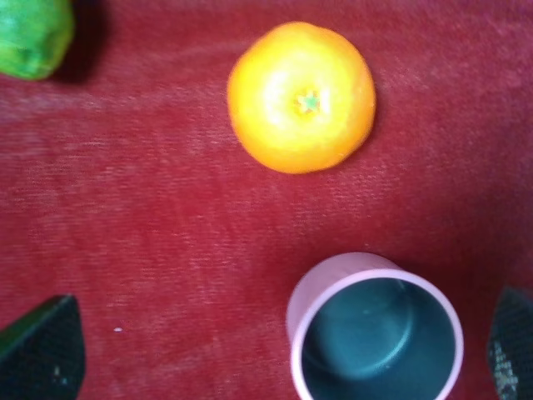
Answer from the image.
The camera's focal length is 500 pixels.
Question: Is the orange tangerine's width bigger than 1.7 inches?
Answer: yep

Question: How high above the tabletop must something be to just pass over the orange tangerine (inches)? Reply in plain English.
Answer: It reaches 2.2 inches.

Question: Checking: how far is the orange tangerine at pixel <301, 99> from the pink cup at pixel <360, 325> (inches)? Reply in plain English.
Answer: Best guess: 5.8 inches.

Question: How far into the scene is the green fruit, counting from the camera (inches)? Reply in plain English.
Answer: 9.1 inches from the camera.

